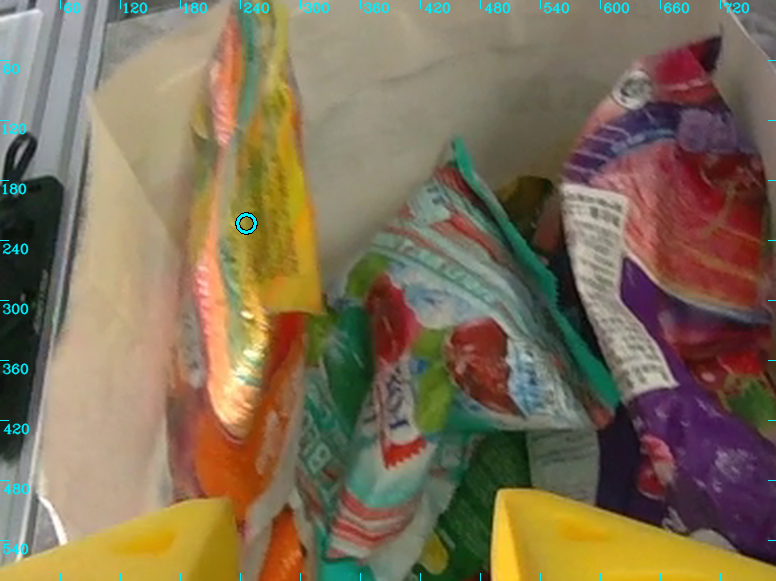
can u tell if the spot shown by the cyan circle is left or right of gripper Easy: left.
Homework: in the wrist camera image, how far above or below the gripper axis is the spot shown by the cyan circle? Moving 0.4 cm up aligns it.
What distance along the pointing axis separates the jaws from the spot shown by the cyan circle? 7.4 cm ahead.
